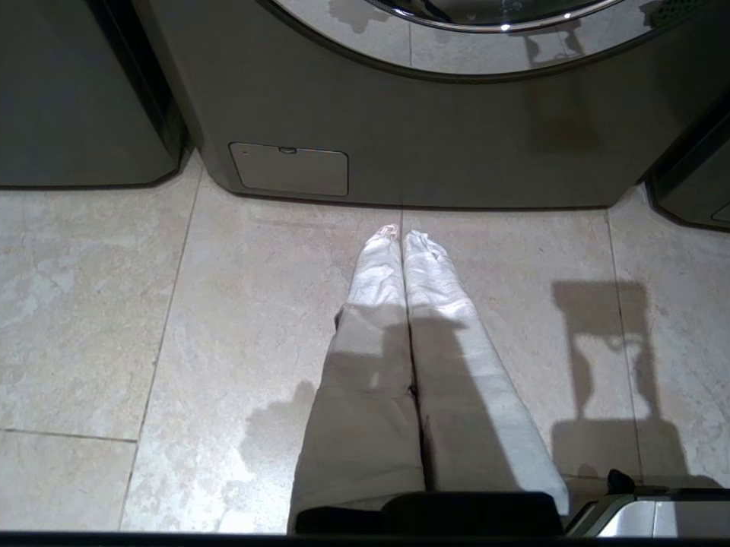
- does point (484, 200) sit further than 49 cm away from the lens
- Yes
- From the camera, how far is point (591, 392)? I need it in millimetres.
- Roughly 687 mm
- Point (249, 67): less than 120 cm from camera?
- Yes
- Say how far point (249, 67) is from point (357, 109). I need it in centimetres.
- Roughly 12.8 cm
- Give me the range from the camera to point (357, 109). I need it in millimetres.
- Roughly 579 mm
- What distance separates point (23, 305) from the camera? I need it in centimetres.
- Roughly 71.9 cm
